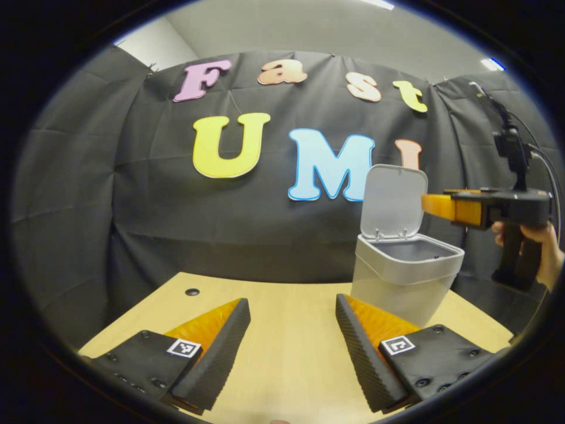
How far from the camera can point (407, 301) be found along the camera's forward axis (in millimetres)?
293

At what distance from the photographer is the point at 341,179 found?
764 mm

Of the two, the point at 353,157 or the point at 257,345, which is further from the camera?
the point at 353,157

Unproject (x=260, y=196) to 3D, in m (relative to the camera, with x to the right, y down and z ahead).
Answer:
(-0.091, -0.070, 0.770)

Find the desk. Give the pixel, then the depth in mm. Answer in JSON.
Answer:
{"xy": [291, 330], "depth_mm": 483}

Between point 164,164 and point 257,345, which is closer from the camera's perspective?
point 257,345

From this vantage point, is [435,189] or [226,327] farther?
[435,189]

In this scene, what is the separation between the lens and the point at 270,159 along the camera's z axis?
75.3 cm

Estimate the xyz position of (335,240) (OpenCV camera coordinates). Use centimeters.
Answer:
(22.9, 14.0, 78.6)

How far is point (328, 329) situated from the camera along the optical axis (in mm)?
475

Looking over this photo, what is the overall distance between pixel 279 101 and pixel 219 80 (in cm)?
38.5

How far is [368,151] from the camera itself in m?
0.748

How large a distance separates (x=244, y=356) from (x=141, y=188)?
0.944 m

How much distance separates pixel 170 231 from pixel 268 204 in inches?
19.95

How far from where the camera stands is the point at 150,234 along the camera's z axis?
0.801 m

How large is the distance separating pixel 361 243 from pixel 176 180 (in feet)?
2.633

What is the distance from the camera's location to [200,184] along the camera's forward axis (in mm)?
764

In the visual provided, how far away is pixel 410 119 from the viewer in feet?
2.441
